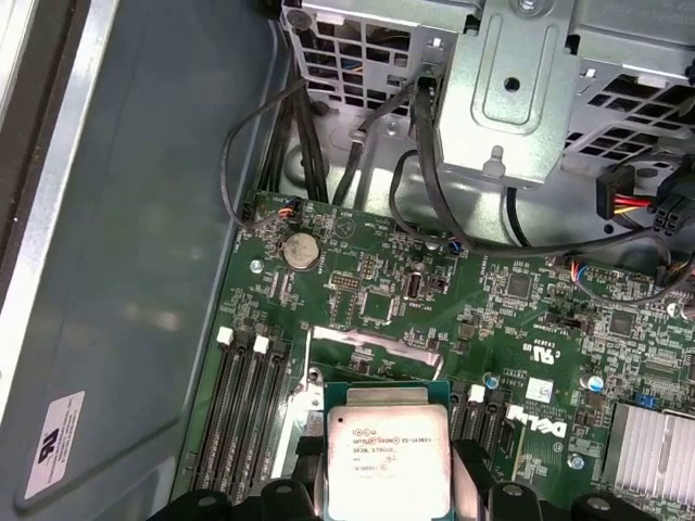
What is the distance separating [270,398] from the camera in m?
0.238

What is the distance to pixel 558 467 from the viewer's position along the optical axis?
9.08 inches

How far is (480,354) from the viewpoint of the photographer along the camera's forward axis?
0.237m

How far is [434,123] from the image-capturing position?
173mm

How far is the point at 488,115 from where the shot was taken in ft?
0.533

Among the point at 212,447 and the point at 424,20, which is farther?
the point at 212,447

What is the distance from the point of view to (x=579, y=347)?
235 mm

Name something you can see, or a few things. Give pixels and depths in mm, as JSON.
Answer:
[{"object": "chip", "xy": [390, 457], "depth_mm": 147}, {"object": "shiny metal plate", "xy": [399, 348], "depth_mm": 239}]

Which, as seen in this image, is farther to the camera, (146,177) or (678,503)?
(678,503)

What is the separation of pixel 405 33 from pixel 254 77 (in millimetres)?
91

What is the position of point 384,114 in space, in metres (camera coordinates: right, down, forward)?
(0.023, -0.088, 0.248)

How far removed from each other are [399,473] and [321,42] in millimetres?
185

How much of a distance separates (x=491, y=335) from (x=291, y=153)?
0.160 metres

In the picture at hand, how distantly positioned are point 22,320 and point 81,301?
34mm

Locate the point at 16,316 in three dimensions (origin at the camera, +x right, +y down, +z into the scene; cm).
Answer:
(-7.6, 1.1, 9.8)

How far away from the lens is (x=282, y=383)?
0.788 feet

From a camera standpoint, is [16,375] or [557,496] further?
[557,496]

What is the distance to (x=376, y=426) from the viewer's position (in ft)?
0.488
